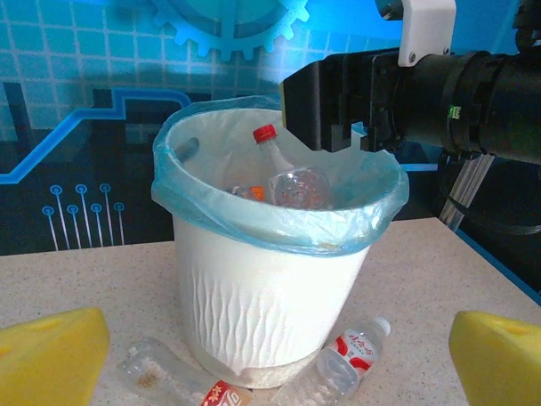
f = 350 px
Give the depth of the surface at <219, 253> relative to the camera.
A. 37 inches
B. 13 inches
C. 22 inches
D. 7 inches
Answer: B. 13 inches
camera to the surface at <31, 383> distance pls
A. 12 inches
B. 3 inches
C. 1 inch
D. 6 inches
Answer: B. 3 inches
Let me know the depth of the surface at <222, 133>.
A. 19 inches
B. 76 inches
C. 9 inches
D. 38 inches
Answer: A. 19 inches
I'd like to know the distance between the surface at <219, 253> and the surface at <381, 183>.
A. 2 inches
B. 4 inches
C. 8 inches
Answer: C. 8 inches
